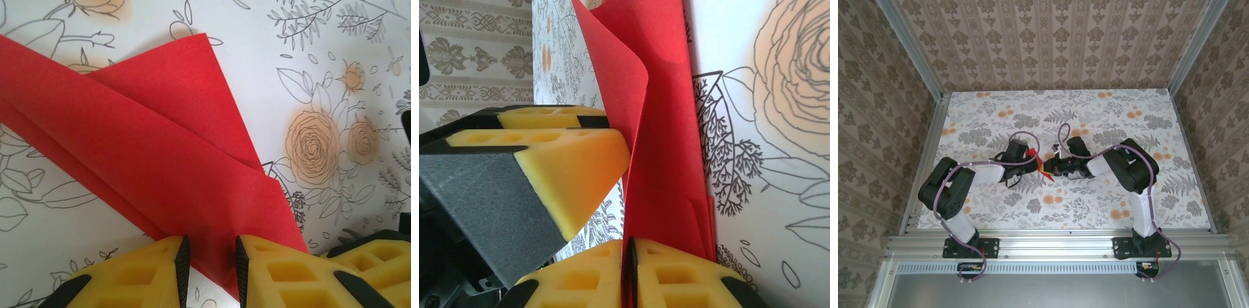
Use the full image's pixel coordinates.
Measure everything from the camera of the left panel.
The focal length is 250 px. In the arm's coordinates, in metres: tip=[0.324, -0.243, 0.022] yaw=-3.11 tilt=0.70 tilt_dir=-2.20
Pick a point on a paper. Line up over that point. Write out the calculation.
Paper: at (161, 135)
Where the gripper would land: (212, 245)
Offset right in the image ≈ -0.021 m
Offset up in the image ≈ 0.041 m
Image right, in the arm's axes = (cos(yaw), sin(yaw)) = (cos(-3.11), sin(-3.11)) = (-1.000, -0.032)
Image up, in the arm's axes = (-sin(yaw), cos(yaw)) = (0.032, -1.000)
Move = offset right × image right + offset up × image up = -0.021 × (-1.000, -0.032) + 0.041 × (0.032, -1.000) = (0.022, -0.040) m
Goal = tip + move = (0.324, -0.243) + (0.022, -0.040) = (0.346, -0.283) m
Length of the move = √(0.022² + (-0.040)²) = 0.046 m
Lined up before the move (within 0.02 m)? 0.046 ≥ 0.02, so no
